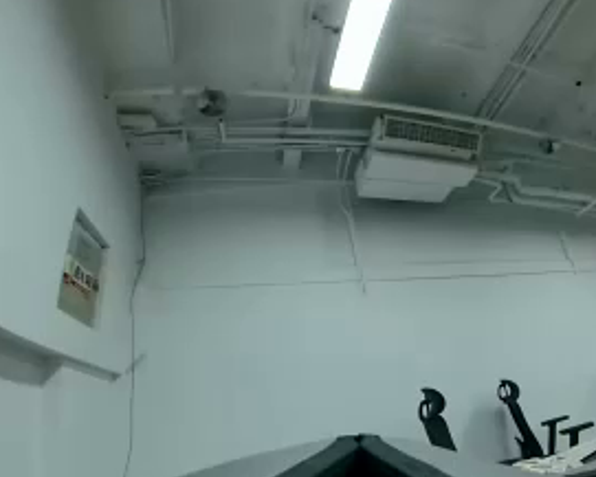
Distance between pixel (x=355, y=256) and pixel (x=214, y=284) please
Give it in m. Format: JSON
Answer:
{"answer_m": 1.094}
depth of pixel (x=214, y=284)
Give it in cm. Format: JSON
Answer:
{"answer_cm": 236.8}
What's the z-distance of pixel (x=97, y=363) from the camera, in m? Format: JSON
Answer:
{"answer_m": 1.636}
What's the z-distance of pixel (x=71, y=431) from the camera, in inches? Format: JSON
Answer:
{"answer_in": 51.8}
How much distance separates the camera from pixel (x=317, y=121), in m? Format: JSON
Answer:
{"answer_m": 2.517}
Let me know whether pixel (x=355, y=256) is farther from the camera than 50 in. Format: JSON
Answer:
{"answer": true}
